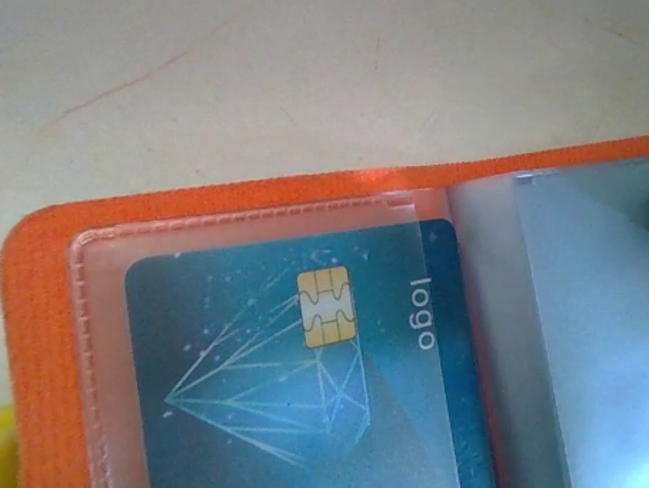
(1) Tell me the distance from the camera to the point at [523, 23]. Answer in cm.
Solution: 11.4
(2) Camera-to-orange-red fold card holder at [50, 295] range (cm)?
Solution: 6.9
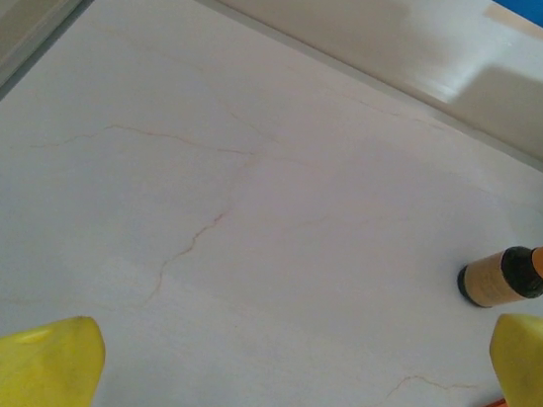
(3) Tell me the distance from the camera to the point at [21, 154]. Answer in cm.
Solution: 31.2
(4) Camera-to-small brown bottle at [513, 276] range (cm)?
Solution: 31.0
